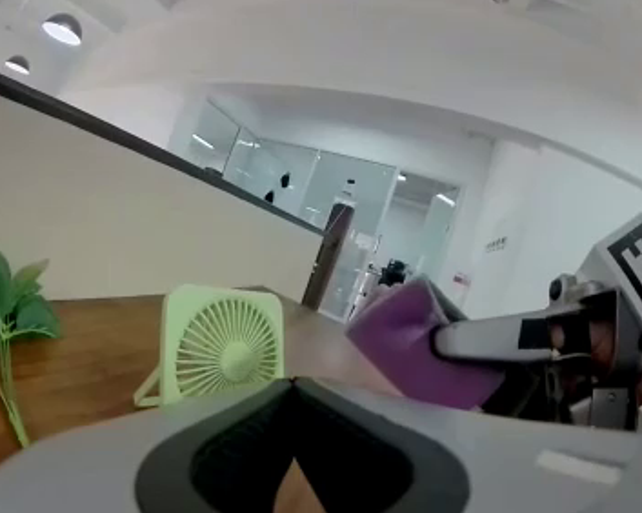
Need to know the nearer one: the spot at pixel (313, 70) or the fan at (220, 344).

The fan at (220, 344) is closest.

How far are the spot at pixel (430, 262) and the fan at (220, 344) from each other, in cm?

I get 393.9 centimeters.

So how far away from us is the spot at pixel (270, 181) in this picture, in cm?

That's 422.6 centimeters.

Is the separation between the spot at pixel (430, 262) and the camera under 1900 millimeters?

nope

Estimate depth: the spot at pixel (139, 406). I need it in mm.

Looks like 224 millimeters.

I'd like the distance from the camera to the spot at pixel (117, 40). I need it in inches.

Approximately 119.0 inches.

